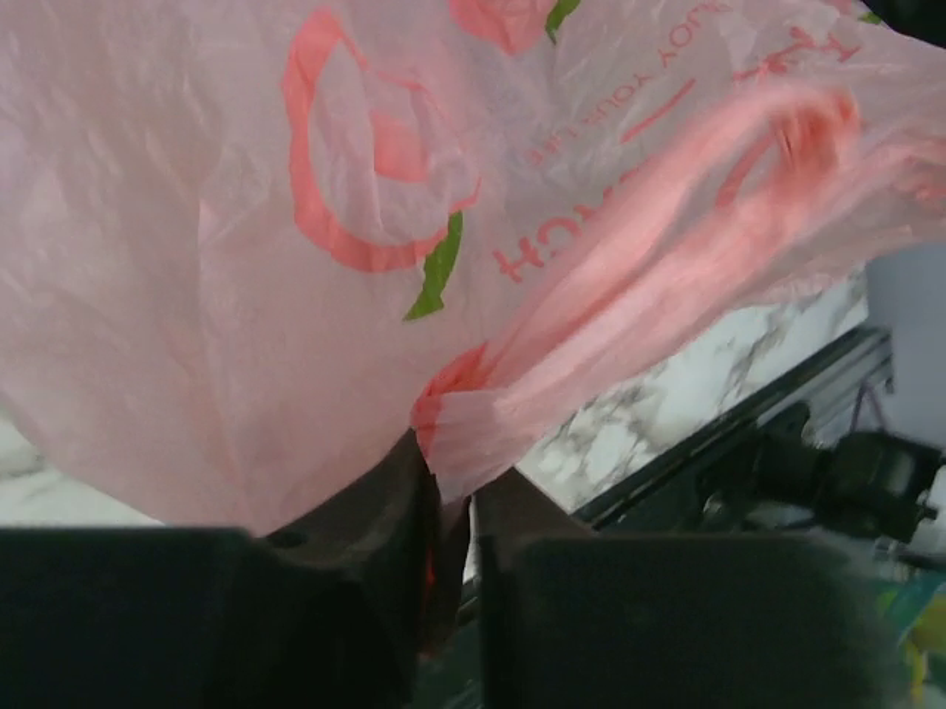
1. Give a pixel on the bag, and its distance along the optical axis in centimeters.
296,251, 28.1 centimeters
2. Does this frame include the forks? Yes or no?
no
